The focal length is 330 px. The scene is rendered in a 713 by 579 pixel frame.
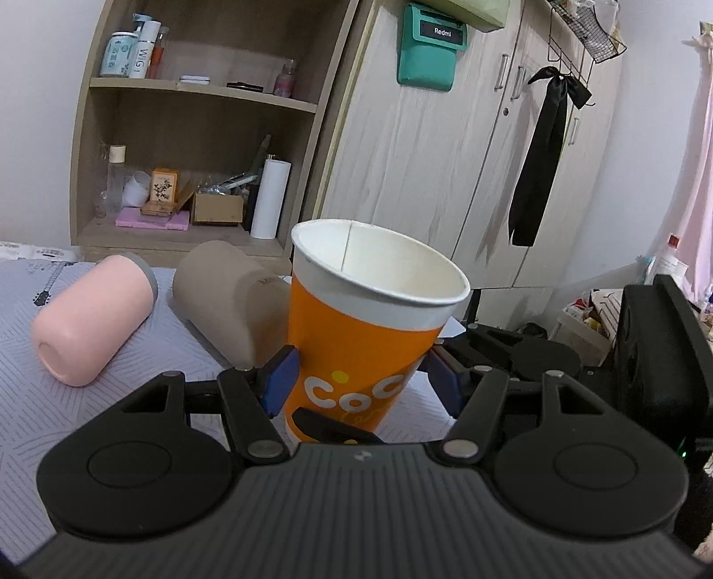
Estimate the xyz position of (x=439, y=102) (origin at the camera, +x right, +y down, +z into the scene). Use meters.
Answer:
(0.166, -0.363, 0.620)

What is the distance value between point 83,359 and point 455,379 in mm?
213

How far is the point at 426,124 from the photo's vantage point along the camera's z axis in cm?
63.5

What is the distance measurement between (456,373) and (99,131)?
2.552 feet

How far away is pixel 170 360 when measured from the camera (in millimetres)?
222

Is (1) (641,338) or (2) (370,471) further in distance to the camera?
(1) (641,338)

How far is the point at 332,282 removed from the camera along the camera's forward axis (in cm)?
12.1

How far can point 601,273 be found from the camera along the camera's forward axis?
107.6cm

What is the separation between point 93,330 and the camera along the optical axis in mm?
163

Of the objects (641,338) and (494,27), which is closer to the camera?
(641,338)

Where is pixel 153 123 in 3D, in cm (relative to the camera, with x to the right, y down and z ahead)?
(-53.2, -38.7, 66.6)

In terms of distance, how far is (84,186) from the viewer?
0.48m

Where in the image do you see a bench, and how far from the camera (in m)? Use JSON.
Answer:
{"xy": [133, 379], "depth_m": 0.190}

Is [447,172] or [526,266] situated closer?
[447,172]

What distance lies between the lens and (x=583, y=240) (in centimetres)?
115.5

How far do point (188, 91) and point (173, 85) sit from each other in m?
0.03

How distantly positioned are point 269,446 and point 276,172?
0.68 metres

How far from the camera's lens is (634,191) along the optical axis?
3.076 ft
